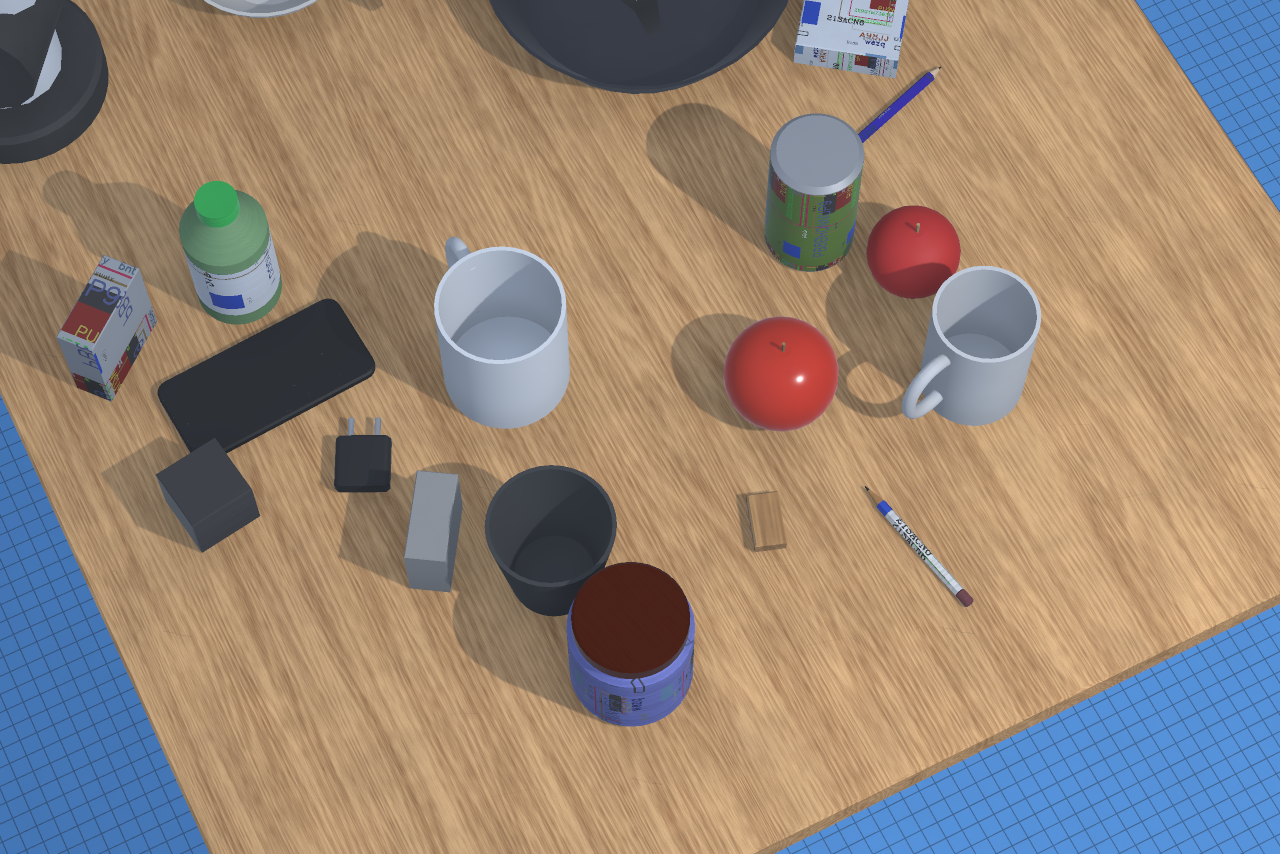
Q: camera to the cup seen at (550, 535) distance pls
Answer in m. Answer in a sentence.
A: The scene depth at the cup seen at (550, 535) is 2.02 metres.
Q: From the camera, how far is the jar seen at (631, 644)? Answer in m. Answer in a sentence.
A: The jar seen at (631, 644) has a depth from the camera of 1.88 metres.
Q: The spot at pixel (217, 532) is how far from the pencil seen at (921, 549)? Answer in m. Answer in a sentence.
A: The actual distance between the pencil seen at (921, 549) and the spot at pixel (217, 532) is close to 0.49 metres.
Q: How far is the box seen at (107, 328) from where the picture was taken? Answer in m. Answer in a sentence.
A: The z-distance from the camera to the box seen at (107, 328) is 2.01 metres.
Q: For this image, determine the depth of the pencil seen at (921, 549). Answer in m. Answer in a sentence.
A: Seen from the camera, the pencil seen at (921, 549) lies at a depth of 2.01 metres.
Q: What depth does the camera see the spot at pixel (217, 532) at? Answer in m. Tell me briefly.
A: The spot at pixel (217, 532) sits 2.01 metres from the camera.
